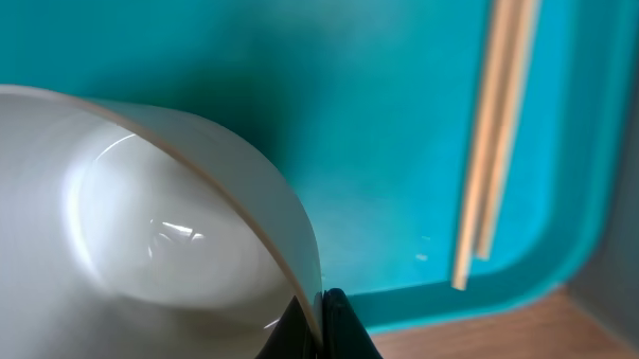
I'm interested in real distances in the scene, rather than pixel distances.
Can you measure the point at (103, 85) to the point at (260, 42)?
2.6 in
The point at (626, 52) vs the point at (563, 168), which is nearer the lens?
the point at (626, 52)
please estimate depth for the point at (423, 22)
5.5 in
